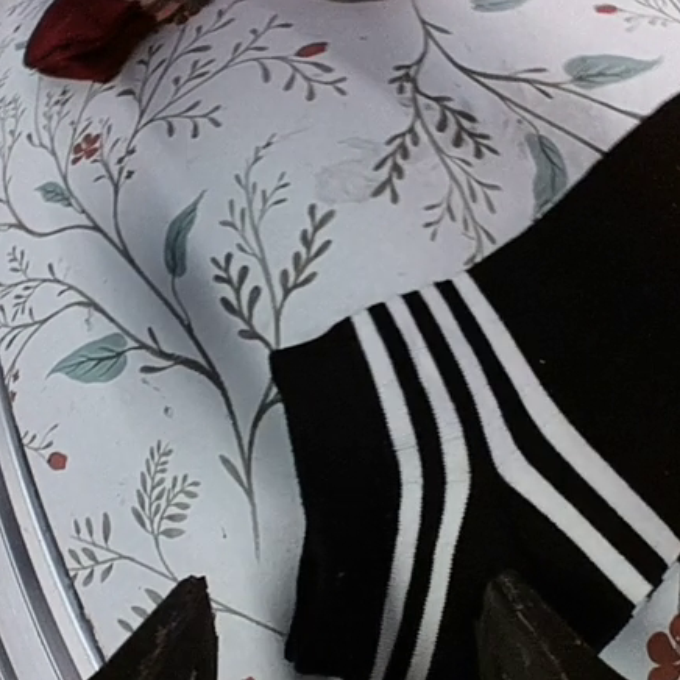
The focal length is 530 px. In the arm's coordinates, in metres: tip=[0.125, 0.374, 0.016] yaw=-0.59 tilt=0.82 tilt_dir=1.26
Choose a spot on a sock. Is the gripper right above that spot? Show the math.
Sock: at (552, 415)
Spot straight below the gripper: (360, 595)
Error right in the image ≈ 0.042 m
Error up in the image ≈ 0.035 m
Image right, in the arm's axes = (cos(yaw), sin(yaw)) = (cos(-0.59), sin(-0.59)) = (0.831, -0.556)
Image up, in the arm's axes = (-sin(yaw), cos(yaw)) = (0.556, 0.831)
Move = error right × image right + error up × image up = 0.042 × (0.831, -0.556) + 0.035 × (0.556, 0.831) = (0.054, 0.006) m
New position = tip + move = (0.125, 0.374) + (0.054, 0.006) = (0.179, 0.380) m
Length of the move = √(0.054² + 0.006²) = 0.054 m
Lined up (within 0.02 m)? 0.054 ≥ 0.02, so no
